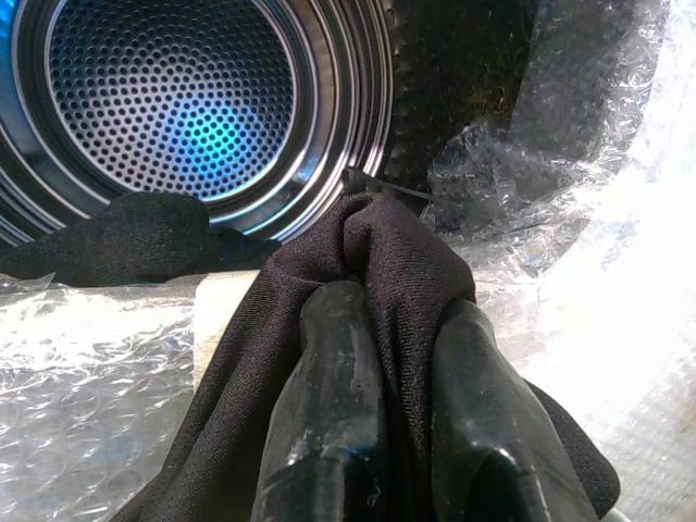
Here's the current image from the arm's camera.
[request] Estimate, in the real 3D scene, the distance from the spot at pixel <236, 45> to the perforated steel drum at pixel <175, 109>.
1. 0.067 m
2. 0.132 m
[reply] 2. 0.132 m
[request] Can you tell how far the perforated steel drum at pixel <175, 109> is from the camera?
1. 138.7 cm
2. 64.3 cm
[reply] 2. 64.3 cm
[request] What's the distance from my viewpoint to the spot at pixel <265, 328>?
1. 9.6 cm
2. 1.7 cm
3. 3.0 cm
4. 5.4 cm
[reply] 1. 9.6 cm
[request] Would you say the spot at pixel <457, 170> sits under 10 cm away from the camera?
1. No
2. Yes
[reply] 1. No
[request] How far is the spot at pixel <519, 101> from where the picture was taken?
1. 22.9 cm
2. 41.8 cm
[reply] 1. 22.9 cm
